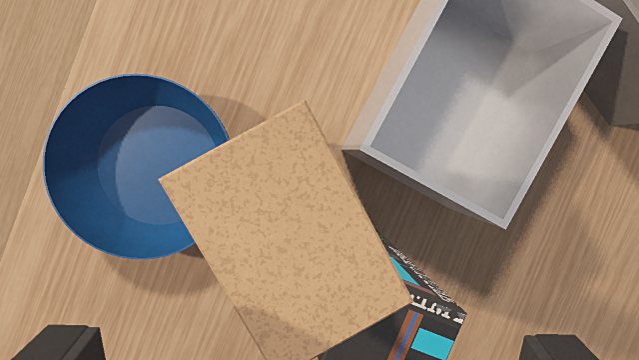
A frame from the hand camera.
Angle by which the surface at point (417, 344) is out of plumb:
90°
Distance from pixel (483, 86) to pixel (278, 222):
13 inches
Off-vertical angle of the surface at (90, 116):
26°
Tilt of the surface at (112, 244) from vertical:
11°
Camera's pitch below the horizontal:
84°
